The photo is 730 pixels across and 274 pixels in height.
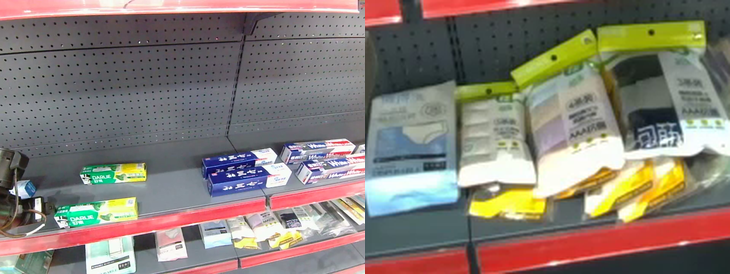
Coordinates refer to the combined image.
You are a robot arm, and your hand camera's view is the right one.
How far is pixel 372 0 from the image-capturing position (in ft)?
1.285

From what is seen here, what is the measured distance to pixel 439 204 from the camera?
762 mm

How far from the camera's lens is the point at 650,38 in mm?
834

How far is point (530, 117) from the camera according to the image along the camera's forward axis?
82.5cm

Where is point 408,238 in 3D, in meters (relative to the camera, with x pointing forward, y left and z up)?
(0.735, 0.177, -0.126)

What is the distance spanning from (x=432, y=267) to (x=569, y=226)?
0.592 feet

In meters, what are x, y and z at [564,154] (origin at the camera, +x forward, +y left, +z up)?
(0.746, -0.021, -0.021)

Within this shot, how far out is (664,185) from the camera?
0.727 m

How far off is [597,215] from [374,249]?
285mm

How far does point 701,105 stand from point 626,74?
110 mm

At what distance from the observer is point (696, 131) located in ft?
2.374

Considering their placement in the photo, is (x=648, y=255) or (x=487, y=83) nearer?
(x=487, y=83)

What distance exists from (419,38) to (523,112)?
0.617 feet

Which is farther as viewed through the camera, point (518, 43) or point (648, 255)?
point (648, 255)

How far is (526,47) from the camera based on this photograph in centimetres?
86.8

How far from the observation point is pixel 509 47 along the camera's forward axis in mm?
863

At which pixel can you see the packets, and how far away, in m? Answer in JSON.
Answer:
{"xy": [564, 122], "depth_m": 0.778}

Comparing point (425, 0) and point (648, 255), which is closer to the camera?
point (425, 0)
